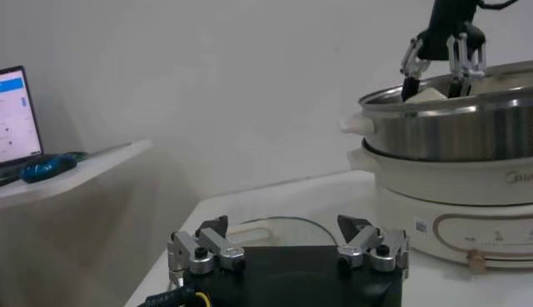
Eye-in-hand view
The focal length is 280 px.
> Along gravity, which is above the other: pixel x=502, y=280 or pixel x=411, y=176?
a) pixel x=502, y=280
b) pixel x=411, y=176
b) pixel x=411, y=176
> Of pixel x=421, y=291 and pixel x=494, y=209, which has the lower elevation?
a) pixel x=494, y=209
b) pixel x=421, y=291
b) pixel x=421, y=291
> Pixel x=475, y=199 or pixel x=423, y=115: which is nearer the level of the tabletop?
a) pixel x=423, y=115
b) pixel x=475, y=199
b) pixel x=475, y=199
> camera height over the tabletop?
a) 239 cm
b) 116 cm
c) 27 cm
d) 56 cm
c) 27 cm
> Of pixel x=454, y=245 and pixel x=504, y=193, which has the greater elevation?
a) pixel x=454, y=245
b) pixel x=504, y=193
b) pixel x=504, y=193
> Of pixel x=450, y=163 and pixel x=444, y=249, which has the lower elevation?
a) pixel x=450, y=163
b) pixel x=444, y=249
b) pixel x=444, y=249
